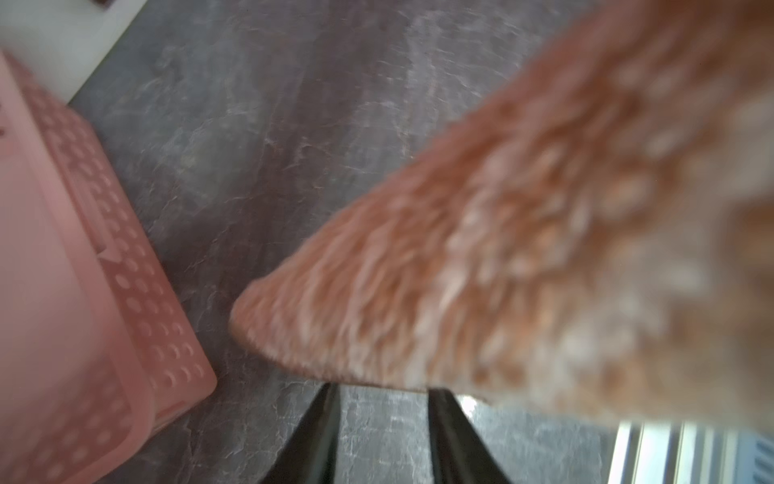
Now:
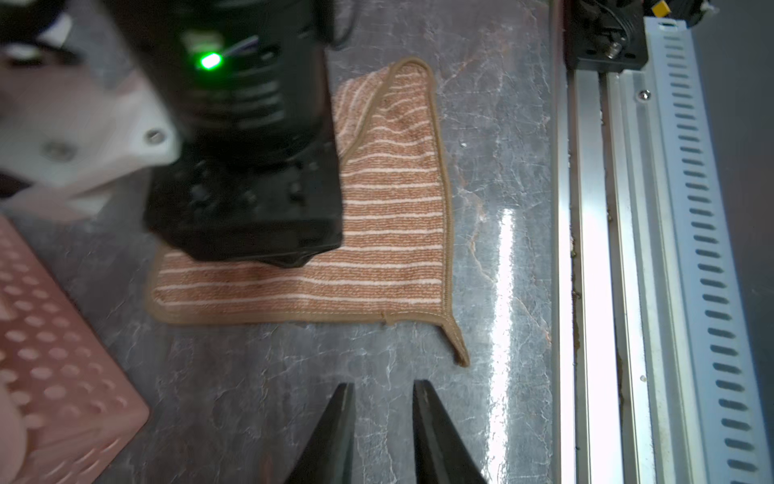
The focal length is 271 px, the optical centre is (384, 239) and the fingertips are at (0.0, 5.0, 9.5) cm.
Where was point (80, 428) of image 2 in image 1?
[173, 399]
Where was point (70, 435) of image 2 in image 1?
[172, 406]
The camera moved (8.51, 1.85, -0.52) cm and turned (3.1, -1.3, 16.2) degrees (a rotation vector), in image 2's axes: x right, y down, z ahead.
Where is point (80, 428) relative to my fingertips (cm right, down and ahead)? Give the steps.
Match in image 1: (173, 399)
Lens distortion: small
Corrected for the turn = (173, 399) rotated by (-3.1, 1.3, -16.2) degrees = (230, 470)
Disparity in x = 230 − 80 = 150 px
Pixels from centre = 230 − 384 = -154 px
Depth = (focal length × move right − pixels from centre × move ahead) / disparity = (271 × 8.51 − (-154) × (-0.52)) / 150 = (2306.21 − 80.08) / 150 = 2226.13 / 150 = 14.8 cm
Right of the camera ≈ -16.7 cm
Down from the camera ≈ 9.7 cm
From the fingertips = (right, down, depth) − fingertips = (-16.7, 9.7, 14.8) − (0.0, 5.0, 9.5) = (-16.7, 4.7, 5.3) cm
Would the fingertips close on that exact spot? no
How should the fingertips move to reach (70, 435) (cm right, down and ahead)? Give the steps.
Match in image 1: (172, 406)
Lens distortion: small
Corrected for the turn = (172, 406) rotated by (-3.1, 1.3, -16.2) degrees = (231, 478)
Disparity in x = 231 − 70 = 161 px
Pixels from centre = 231 − 384 = -153 px
Depth = (focal length × move right − pixels from centre × move ahead) / disparity = (271 × 8.51 − (-153) × (-0.52)) / 161 = (2306.21 − 79.56) / 161 = 2226.65 / 161 = 13.8 cm
Right of the camera ≈ -16.1 cm
Down from the camera ≈ 9.3 cm
From the fingertips = (right, down, depth) − fingertips = (-16.1, 9.3, 13.8) − (0.0, 5.0, 9.5) = (-16.1, 4.3, 4.3) cm
Would the fingertips close on that exact spot? no
